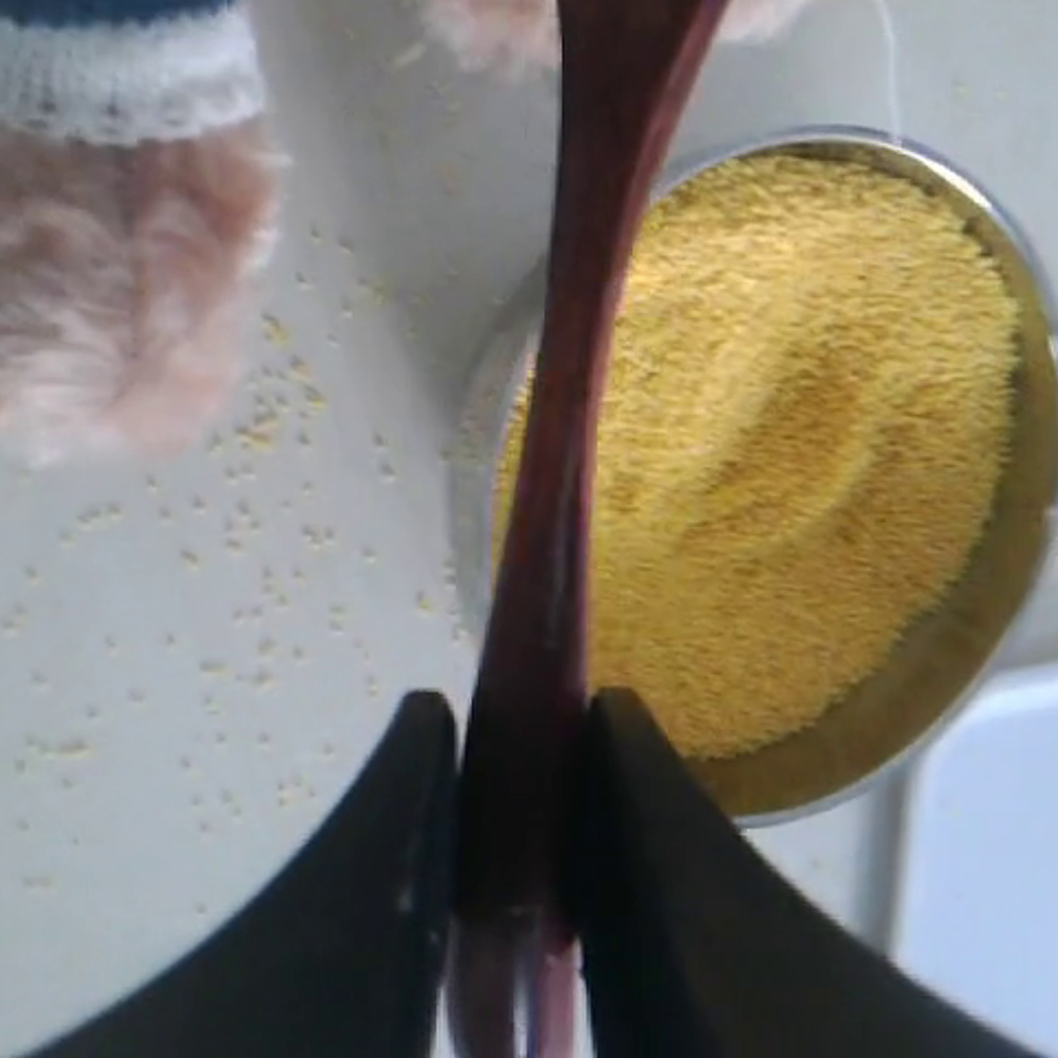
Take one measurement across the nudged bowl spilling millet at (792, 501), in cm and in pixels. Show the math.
True span ≈ 12.8 cm
Endpoints: (752, 748), (849, 163)
Span in the image = √((849 − 752)² + (748 − 163)²) = 593 px
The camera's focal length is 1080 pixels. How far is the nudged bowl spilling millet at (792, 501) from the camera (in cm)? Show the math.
Distance = focal length × true span / span in the image = 1080 × 12.8 / 593 = 23.3 cm
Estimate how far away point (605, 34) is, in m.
0.105
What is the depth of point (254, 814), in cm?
24.9
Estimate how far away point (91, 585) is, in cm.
22.6
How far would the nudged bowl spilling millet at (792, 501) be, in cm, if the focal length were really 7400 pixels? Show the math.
Distance = focal length × true span / span in the image = 7400 × 12.8 / 593 = 159.7 cm
